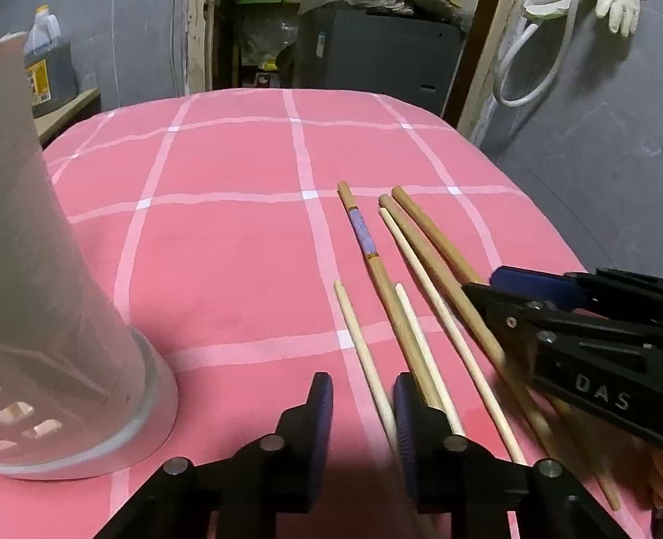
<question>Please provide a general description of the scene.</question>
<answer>Several wooden sticks lie on a table covered with a pink cloth patterned with pale lines, and a pale container with openings near its base stands at the left. Black gripper jaws extend into view from the bottom, and another black device marked "DAS" appears at the right. Grey walls and a dark box-like cabinet are visible in the background.</answer>
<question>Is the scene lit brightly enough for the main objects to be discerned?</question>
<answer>Yes, it is adequately lit.</answer>
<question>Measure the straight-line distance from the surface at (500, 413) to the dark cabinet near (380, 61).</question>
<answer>1.137 m</answer>
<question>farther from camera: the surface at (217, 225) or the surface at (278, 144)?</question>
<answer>the surface at (278, 144)</answer>
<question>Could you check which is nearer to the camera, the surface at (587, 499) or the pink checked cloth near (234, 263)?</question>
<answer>the surface at (587, 499)</answer>
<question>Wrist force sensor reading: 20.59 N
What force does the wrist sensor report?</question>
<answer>The wrist sensor reports a force of 20.59 N.</answer>
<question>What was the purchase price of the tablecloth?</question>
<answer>The price of the tablecloth cannot be determined from the photo.</answer>
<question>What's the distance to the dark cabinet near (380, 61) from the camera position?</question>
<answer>0.929 m</answer>
